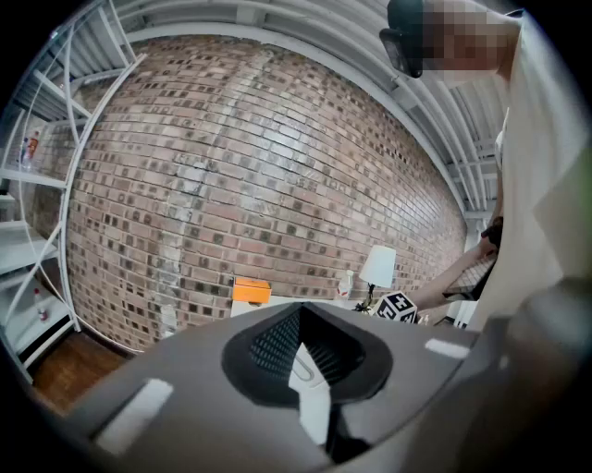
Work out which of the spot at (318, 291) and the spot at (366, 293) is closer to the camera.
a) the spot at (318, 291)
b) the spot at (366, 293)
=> a) the spot at (318, 291)
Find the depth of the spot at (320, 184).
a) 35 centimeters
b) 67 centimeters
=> b) 67 centimeters
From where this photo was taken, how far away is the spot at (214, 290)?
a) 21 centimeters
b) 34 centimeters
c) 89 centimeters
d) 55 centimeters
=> d) 55 centimeters
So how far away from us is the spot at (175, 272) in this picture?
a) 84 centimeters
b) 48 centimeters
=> b) 48 centimeters
